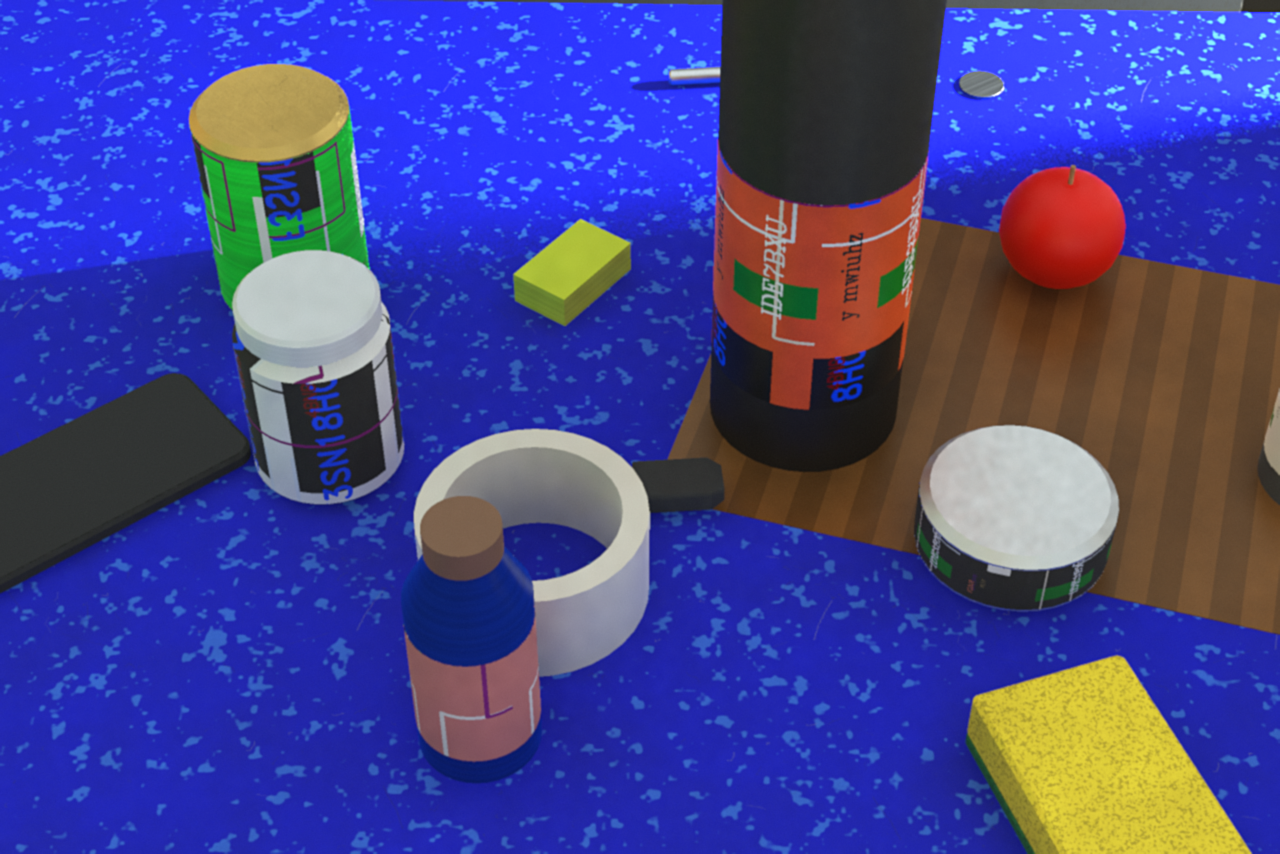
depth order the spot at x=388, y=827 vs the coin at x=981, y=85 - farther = coin at x=981, y=85
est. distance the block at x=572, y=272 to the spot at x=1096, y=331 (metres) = 0.258
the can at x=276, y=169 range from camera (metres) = 0.933
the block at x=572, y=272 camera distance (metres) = 1.010
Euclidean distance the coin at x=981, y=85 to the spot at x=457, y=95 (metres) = 0.292
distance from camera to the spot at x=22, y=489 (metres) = 0.919
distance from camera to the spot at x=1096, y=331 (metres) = 1.004
